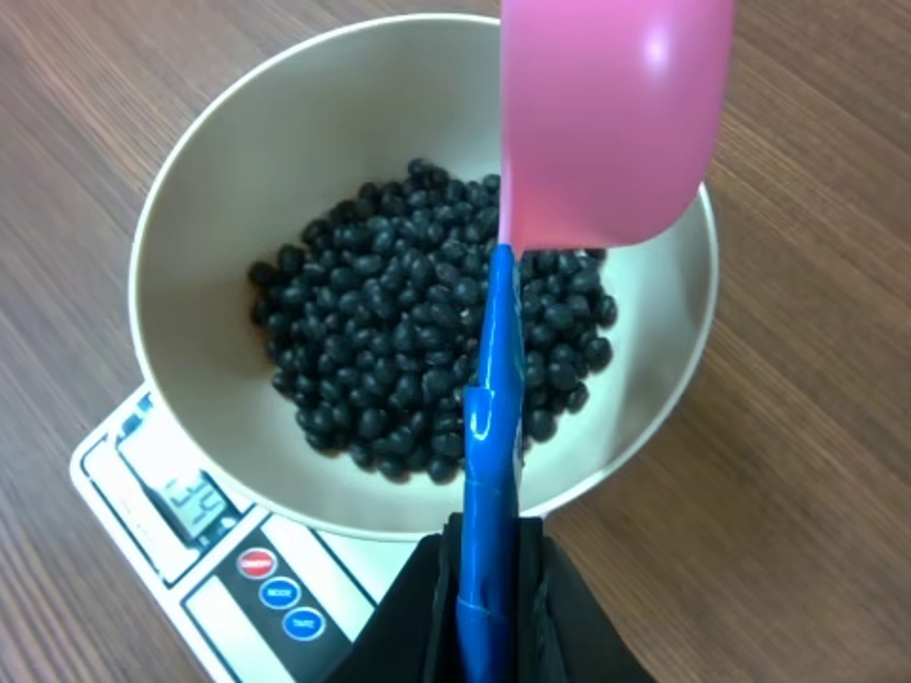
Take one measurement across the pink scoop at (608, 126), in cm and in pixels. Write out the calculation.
Actual size: about 3.8 cm
Edges: (503, 125), (715, 128)
Size in the image = sqrt((715 - 503)^2 + (128 - 125)^2) = 212 px
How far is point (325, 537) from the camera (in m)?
0.226
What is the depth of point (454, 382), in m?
0.211
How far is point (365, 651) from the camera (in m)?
0.061
